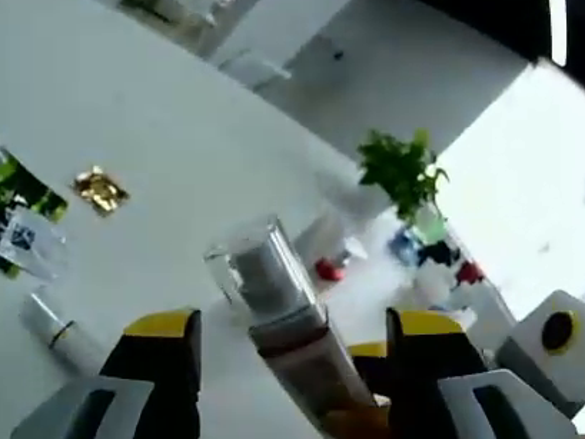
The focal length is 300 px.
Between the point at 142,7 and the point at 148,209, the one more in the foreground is the point at 148,209.
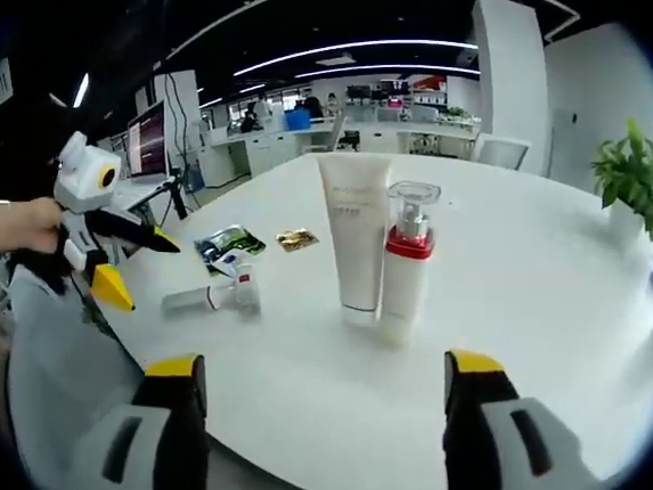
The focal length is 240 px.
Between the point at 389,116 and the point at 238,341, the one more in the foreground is the point at 238,341.
